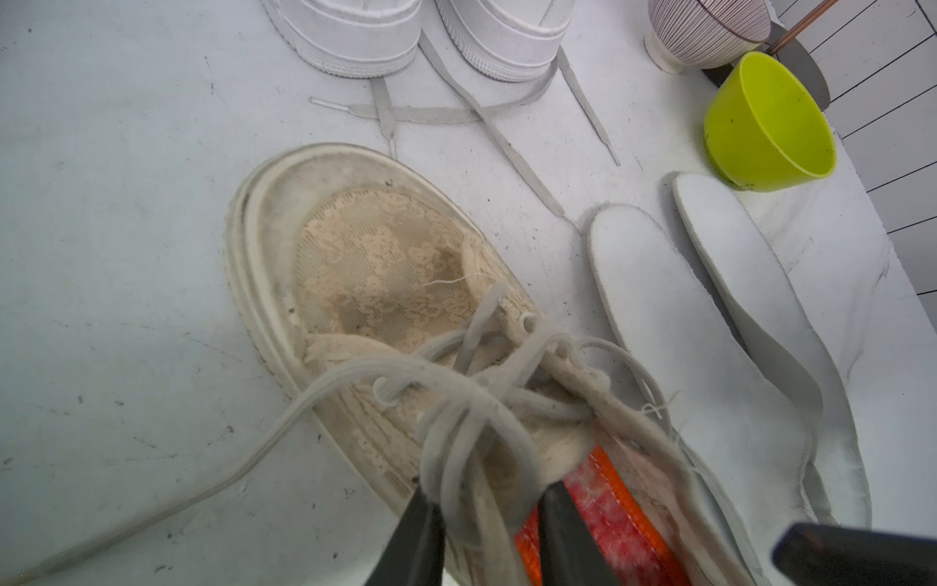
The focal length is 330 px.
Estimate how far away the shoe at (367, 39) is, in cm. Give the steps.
Real size ≈ 6.8 cm
Opposite edges: (284, 39), (418, 39)
Size in the image = 418 − 284 = 134 px
Distance from the camera = focal length × real size ÷ size in the image = 330 × 6.8 ÷ 134 = 16.7 cm
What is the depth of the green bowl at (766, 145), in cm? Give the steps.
Real size ≈ 9.5 cm
Opposite edges: (728, 78), (798, 184)
Size in the image = √((798 − 728)² + (184 − 78)²) = 127 px
Distance from the camera = focal length × real size ÷ size in the image = 330 × 9.5 ÷ 127 = 24.7 cm
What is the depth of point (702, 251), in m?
0.232
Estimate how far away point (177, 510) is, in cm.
11.1
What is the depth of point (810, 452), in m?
0.200
